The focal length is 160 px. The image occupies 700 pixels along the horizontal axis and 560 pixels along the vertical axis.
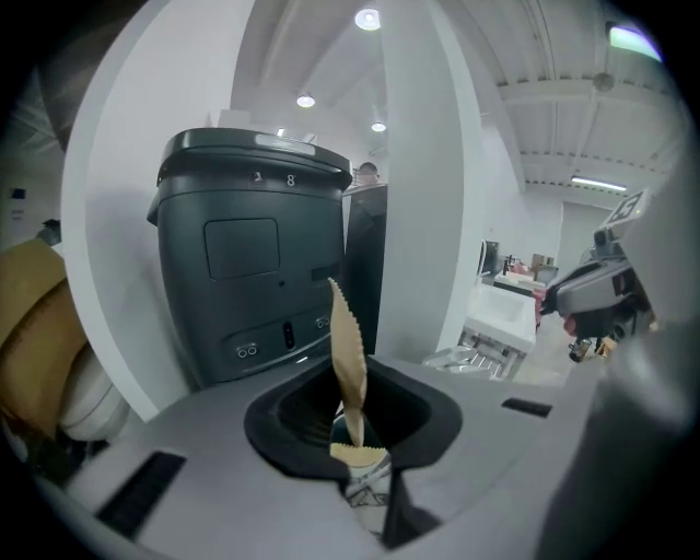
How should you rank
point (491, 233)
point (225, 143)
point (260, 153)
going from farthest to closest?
point (491, 233) > point (260, 153) > point (225, 143)

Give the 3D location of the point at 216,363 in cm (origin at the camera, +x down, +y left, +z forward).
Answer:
(21.9, 33.6, 32.3)

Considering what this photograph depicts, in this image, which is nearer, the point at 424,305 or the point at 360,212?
the point at 424,305

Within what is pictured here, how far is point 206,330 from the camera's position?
0.988 feet

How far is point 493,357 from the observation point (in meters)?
1.08

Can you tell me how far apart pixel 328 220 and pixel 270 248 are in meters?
0.19

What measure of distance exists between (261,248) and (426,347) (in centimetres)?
51.5

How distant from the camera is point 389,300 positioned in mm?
555

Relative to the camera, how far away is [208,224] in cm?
26.5

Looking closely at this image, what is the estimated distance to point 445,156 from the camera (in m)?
0.31

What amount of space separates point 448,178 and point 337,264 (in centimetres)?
39.5

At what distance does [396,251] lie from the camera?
50.1 centimetres

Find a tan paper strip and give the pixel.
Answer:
(347,350)

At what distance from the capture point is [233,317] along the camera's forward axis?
33.3 centimetres

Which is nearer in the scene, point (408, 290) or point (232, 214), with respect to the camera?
point (232, 214)

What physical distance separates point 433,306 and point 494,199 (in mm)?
5521

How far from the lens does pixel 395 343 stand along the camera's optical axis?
0.55m

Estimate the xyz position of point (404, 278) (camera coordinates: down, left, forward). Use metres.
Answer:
(0.003, -0.171, 0.490)
